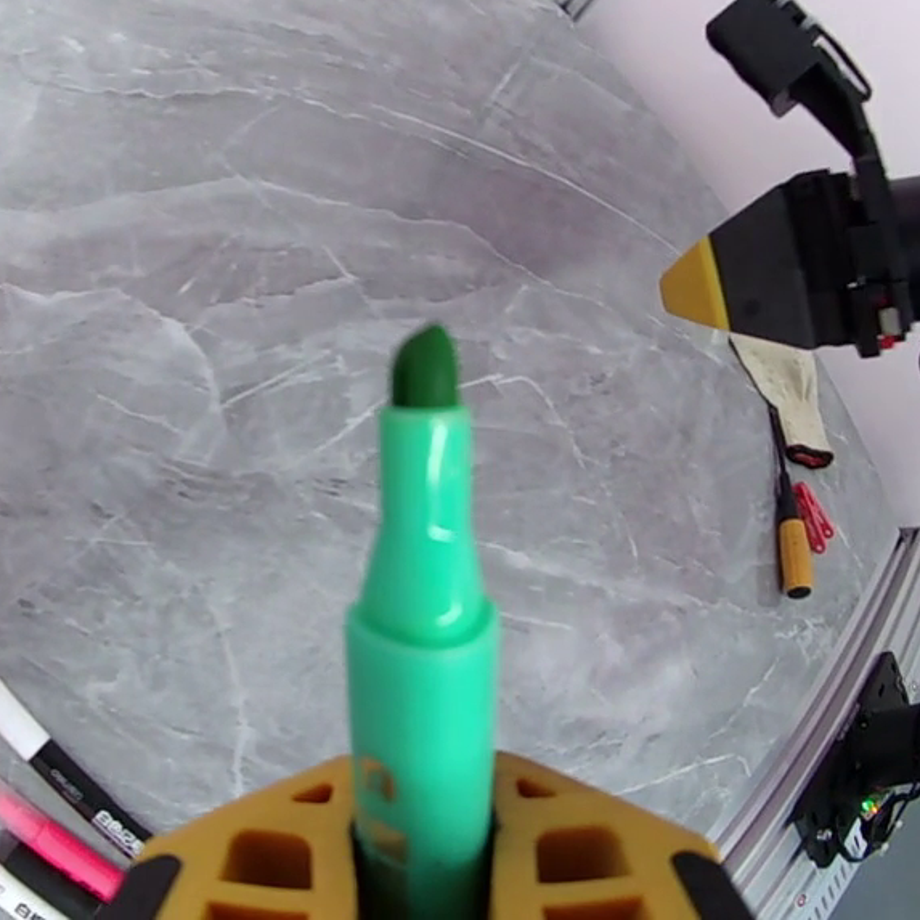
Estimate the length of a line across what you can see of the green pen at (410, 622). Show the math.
Real span: about 1.3 cm
Edge pixels: (347, 622), (498, 622)
Span in pixels = 498 - 347 = 151 px
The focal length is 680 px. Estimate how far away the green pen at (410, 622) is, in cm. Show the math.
Depth = focal length * real span / span in pixels = 680 * 1.3 / 151 = 5.9 cm
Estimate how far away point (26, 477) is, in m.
0.238
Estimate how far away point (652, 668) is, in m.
0.342
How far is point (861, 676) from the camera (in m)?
0.432
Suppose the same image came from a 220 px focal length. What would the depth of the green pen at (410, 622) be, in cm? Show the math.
Depth = focal length * real span / span in pixels = 220 * 1.3 / 151 = 1.9 cm
